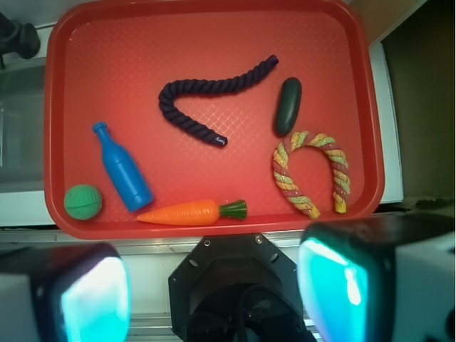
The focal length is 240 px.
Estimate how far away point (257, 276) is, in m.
0.206
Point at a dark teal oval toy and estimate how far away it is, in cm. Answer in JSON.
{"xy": [288, 105], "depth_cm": 25.4}
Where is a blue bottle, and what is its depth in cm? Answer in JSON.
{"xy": [123, 169], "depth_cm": 24.9}
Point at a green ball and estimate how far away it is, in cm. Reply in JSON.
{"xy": [83, 201], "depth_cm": 25.0}
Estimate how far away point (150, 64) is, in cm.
27.3
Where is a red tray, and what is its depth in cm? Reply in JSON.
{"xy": [214, 43], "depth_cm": 27.4}
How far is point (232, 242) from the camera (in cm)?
25.8
